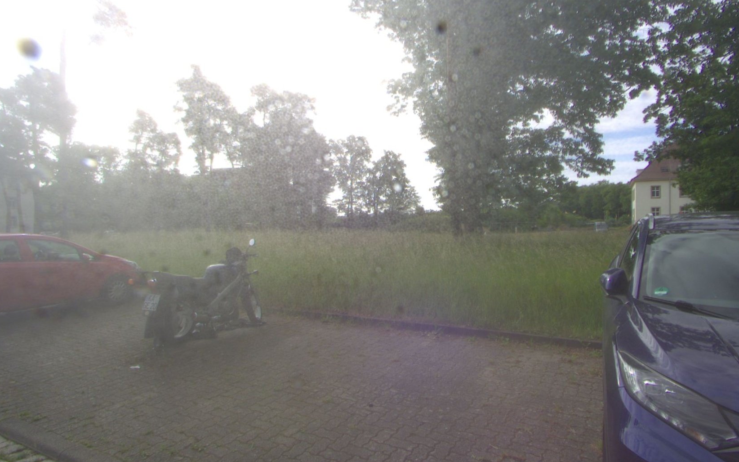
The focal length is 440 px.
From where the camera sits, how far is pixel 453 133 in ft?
66.5

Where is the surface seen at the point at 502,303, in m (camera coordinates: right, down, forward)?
(1.96, 1.03, 6.54)

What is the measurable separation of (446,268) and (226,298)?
3624mm

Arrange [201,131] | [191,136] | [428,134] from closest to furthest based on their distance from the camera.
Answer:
[428,134], [201,131], [191,136]

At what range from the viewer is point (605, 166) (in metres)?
25.6

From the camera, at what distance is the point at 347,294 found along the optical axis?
7727mm

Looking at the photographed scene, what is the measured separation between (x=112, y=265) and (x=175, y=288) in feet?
14.0

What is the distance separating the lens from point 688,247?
3.25 metres

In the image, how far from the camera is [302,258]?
834 centimetres

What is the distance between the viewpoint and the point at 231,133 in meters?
68.6

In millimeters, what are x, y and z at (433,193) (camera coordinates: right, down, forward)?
(4099, -2330, 28402)

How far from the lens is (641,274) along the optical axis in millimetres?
2820

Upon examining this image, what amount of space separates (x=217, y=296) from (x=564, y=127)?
24.8m

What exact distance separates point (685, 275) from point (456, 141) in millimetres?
17132

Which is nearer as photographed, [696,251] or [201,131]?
[696,251]

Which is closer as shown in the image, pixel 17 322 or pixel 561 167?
pixel 17 322

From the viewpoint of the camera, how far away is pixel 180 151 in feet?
251

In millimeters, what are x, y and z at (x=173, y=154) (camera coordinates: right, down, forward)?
(-32690, -12334, 73047)

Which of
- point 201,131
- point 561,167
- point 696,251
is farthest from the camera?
point 201,131

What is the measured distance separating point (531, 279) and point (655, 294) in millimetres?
4279

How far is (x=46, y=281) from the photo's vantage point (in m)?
7.63

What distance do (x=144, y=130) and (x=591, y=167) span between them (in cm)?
7315

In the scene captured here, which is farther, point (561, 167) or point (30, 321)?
point (561, 167)
